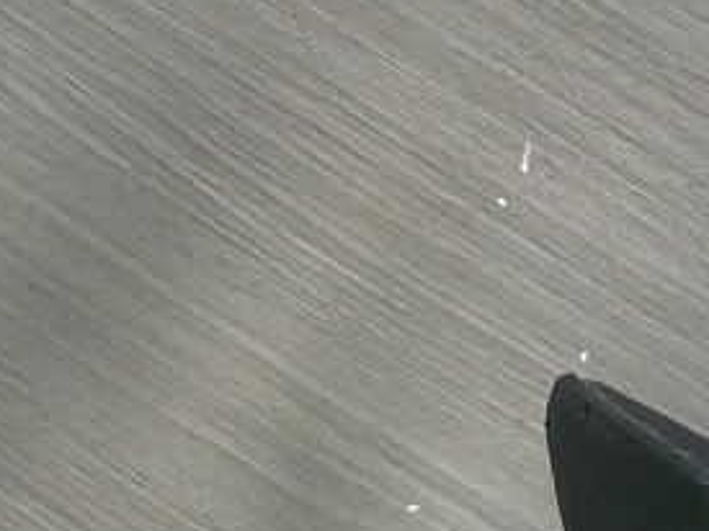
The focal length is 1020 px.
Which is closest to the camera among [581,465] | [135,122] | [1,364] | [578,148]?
[581,465]

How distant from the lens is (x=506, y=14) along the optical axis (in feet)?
1.140

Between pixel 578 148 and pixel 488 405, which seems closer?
pixel 488 405

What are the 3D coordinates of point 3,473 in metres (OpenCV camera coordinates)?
(-0.103, 0.061, 0.290)

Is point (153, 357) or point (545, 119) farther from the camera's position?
point (545, 119)

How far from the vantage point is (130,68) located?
0.324 metres

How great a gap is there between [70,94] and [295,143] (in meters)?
0.073

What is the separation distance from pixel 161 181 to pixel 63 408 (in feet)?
0.251

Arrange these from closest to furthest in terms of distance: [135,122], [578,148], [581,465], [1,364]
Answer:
[581,465]
[1,364]
[135,122]
[578,148]

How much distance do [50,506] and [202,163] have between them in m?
0.115

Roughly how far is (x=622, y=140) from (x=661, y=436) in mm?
236

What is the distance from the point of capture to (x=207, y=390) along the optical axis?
30.4cm

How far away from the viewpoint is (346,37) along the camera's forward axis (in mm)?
337

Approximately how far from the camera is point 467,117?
337mm

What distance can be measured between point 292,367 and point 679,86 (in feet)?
0.535

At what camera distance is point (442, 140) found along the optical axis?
334 mm

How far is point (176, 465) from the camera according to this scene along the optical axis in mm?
298

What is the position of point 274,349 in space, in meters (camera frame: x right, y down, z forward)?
(-0.025, 0.026, 0.310)

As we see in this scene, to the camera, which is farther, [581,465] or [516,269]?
[516,269]

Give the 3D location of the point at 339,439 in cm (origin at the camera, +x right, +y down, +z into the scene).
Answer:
(-0.5, 5.3, 30.7)

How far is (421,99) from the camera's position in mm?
336

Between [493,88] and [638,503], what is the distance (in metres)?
0.237

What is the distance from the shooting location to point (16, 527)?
0.287 m
